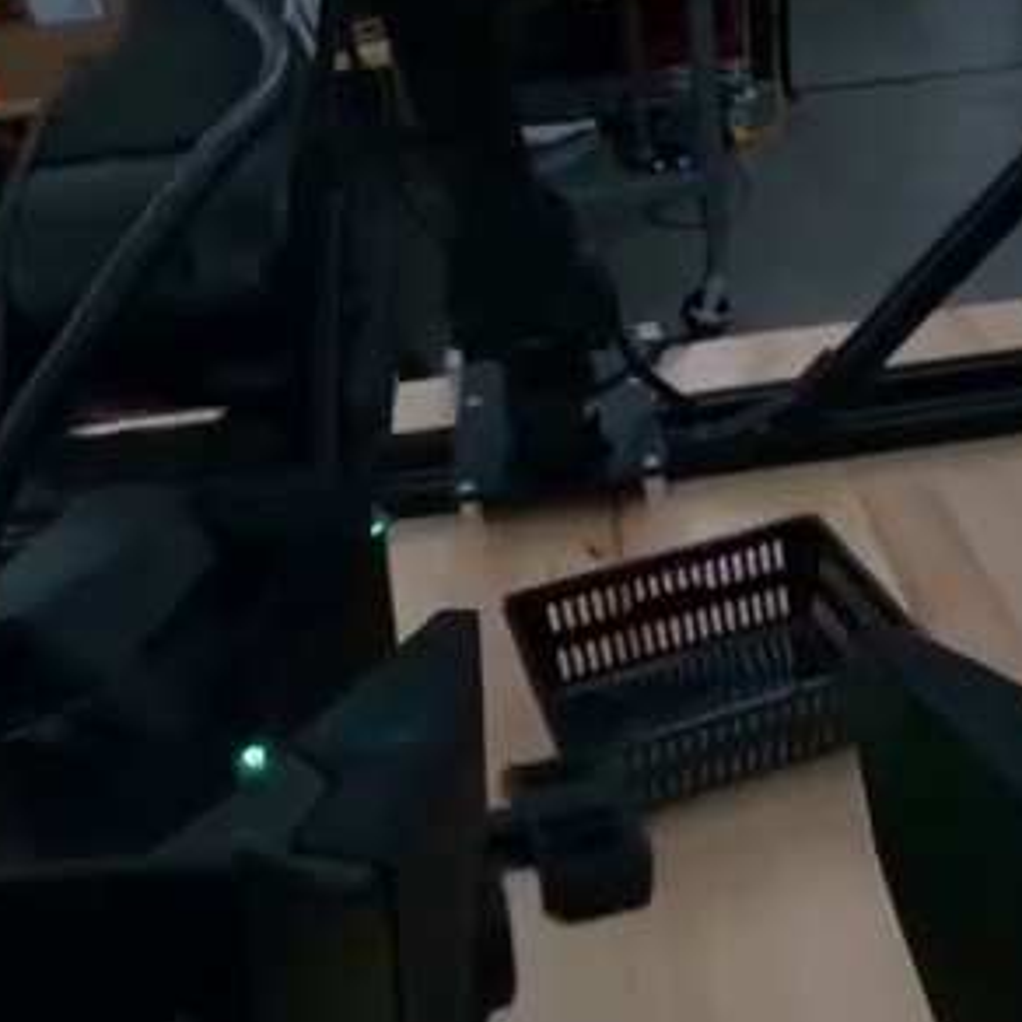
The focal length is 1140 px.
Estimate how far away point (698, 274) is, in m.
3.067
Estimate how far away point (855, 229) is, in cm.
319.1
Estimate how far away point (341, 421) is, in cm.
22.5
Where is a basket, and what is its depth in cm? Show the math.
Pixel: (687, 645)
Edge pixels: (543, 711), (905, 613)
Size in the image = √((905 − 543)² + (711 − 613)²) = 375 px
Real size ≈ 16.6 cm
Distance = focal length × real size ÷ size in the image = 1140 × 16.6 ÷ 375 = 50.5 cm
